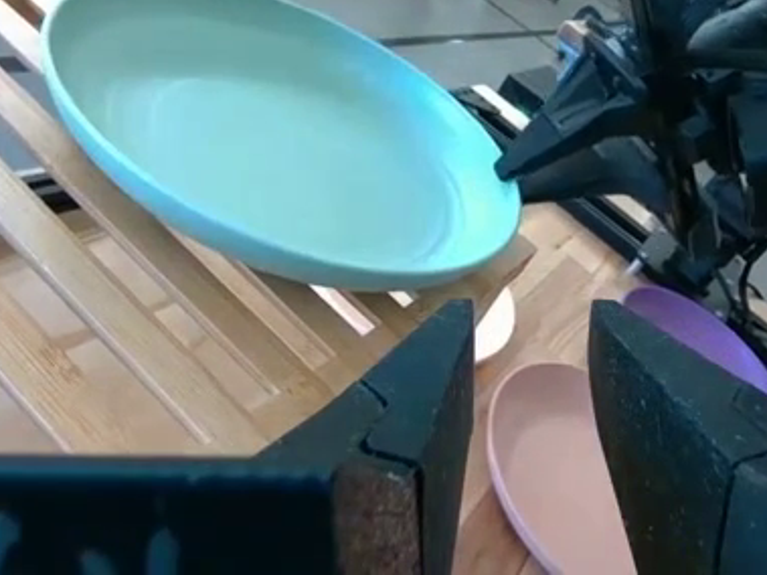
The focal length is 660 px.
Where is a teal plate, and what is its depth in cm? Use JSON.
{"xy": [262, 126], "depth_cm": 28.5}
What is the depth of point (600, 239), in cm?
82.0
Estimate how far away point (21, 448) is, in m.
0.31
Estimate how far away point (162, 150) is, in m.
0.24
